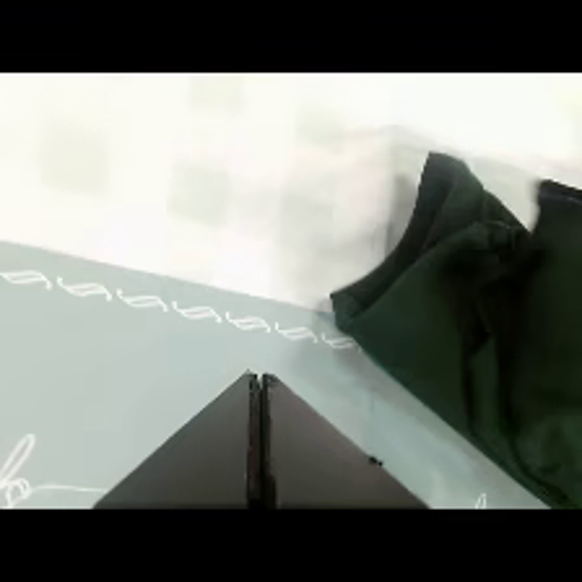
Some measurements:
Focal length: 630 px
> Measure the spot at (497, 432) to the spot at (375, 167), straight line. Give it in millimetres.
209
> Roughly how far is the spot at (398, 193) from the spot at (32, 494) in the actual scene in millimetres?
314
> At what distance from the camera does the spot at (19, 302) appear in millimetres?
350
> Report the depth value at the spot at (32, 494). Give it in millimetres.
335
> For this image, determine the depth of the spot at (513, 206). Give it in millimetres.
500
